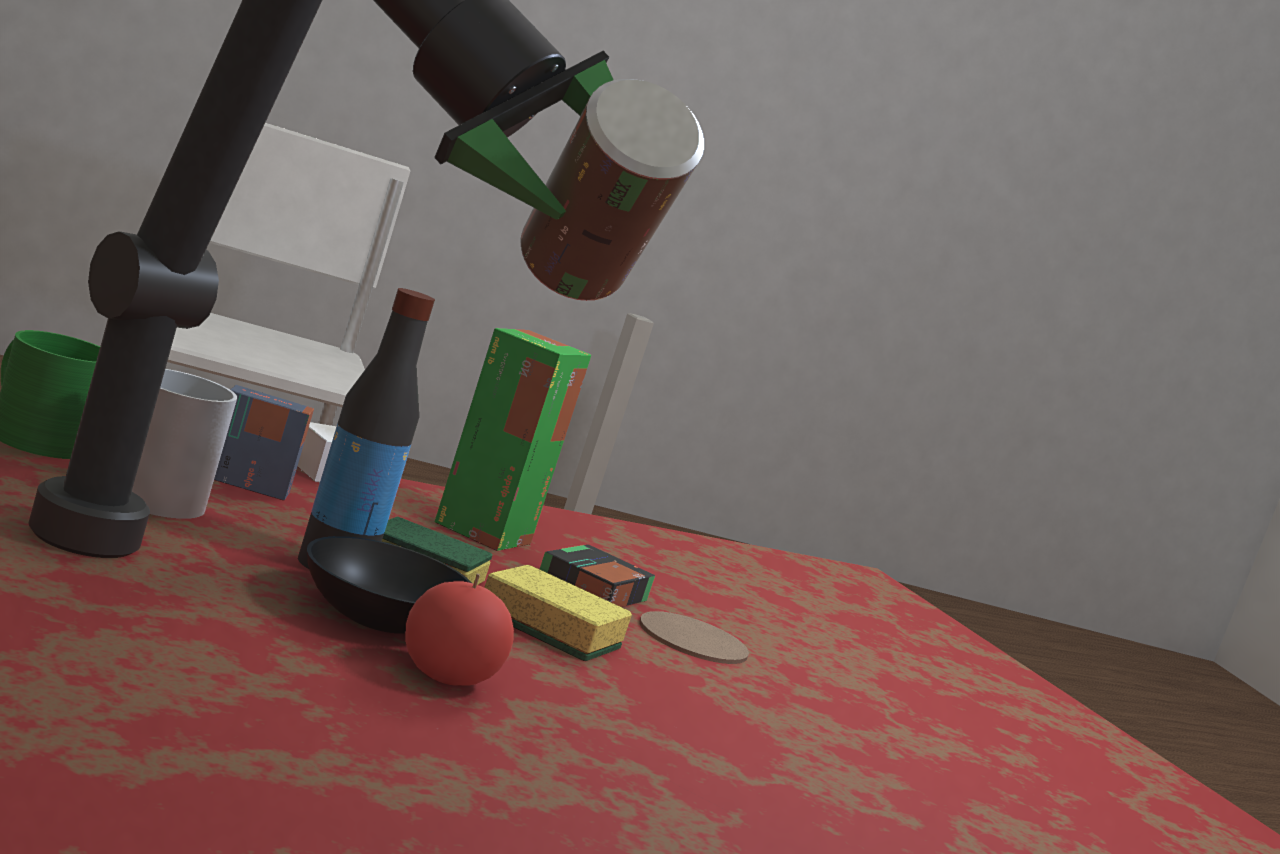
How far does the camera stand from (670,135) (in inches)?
33.04

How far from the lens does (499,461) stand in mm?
1481

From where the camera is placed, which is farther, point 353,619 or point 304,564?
point 304,564

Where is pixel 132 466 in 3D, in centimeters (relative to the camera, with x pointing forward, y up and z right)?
(115.2, -2.8, -36.5)

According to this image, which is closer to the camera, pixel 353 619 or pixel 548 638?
pixel 353 619

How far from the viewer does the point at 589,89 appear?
0.908m

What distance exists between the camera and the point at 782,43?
14.743 feet

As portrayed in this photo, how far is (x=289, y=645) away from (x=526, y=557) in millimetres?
422

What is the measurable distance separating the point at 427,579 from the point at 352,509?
8.0 centimetres

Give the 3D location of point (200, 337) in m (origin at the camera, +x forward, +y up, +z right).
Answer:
(2.919, 0.163, -0.800)

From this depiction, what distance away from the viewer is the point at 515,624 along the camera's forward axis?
1.285 m

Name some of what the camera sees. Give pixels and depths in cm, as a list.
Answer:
- coaster (694,637): 140.6 cm
- sponge (560,612): 126.8 cm

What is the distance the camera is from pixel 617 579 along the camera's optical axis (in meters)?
1.422

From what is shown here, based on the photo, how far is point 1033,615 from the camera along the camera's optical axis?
16.937 ft

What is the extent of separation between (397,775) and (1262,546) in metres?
4.875

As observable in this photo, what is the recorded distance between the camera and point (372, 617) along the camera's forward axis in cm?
115.2

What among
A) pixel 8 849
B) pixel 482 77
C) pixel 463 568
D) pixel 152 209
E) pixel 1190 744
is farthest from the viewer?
pixel 1190 744

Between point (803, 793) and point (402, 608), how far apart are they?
31.4cm
